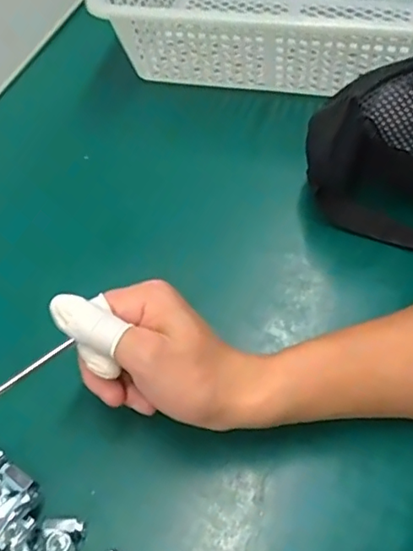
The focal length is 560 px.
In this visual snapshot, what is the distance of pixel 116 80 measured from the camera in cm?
51.2

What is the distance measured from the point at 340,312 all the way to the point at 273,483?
4.96 inches

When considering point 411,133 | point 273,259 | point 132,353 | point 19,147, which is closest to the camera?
point 132,353

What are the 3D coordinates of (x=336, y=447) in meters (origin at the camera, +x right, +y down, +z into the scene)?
(0.074, 0.097, 0.318)

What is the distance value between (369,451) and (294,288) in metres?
0.120

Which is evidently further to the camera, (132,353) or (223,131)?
(223,131)

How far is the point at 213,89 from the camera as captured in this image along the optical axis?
529 millimetres

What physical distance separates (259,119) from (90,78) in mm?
153

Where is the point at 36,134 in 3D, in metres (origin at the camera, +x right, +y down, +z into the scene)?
(-0.146, -0.121, 0.485)

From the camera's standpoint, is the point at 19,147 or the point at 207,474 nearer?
the point at 207,474

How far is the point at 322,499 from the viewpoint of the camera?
305 millimetres

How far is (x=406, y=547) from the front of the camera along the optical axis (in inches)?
11.33

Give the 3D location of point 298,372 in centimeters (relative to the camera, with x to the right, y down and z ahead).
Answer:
(4.8, 5.1, 29.5)

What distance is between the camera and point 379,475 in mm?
308

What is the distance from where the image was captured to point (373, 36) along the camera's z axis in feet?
1.415

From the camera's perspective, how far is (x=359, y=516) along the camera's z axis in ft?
0.981

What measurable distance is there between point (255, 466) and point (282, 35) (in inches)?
13.29

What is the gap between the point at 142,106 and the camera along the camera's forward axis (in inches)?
20.36

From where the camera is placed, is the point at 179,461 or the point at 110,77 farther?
the point at 110,77

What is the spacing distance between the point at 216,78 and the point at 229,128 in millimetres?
52

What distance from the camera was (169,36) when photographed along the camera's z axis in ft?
1.583

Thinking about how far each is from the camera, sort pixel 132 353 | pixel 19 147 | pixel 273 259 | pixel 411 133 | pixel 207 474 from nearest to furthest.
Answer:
pixel 132 353 → pixel 207 474 → pixel 411 133 → pixel 273 259 → pixel 19 147

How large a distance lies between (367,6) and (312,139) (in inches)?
10.66
